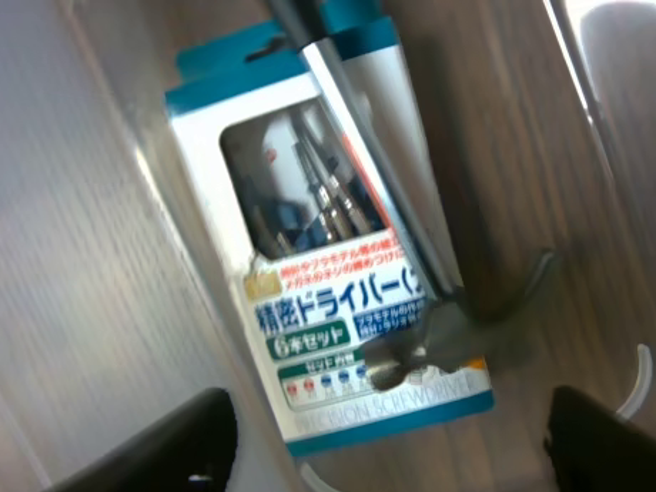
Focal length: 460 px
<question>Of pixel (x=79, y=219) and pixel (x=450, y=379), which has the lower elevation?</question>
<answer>Pixel (x=79, y=219) is lower.</answer>
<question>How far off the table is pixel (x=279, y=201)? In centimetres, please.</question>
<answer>Its height is 2.8 centimeters.</answer>
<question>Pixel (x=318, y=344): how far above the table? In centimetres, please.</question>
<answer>Its height is 2.9 centimeters.</answer>
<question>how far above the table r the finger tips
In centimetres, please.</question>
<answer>The drop is 8.7 centimeters.</answer>
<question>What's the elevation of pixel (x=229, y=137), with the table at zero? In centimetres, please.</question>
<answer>It's 2.9 centimeters up.</answer>
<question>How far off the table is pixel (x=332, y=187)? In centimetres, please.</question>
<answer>Its height is 2.8 centimeters.</answer>
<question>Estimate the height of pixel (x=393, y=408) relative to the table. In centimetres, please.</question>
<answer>It's 2.7 centimeters up.</answer>
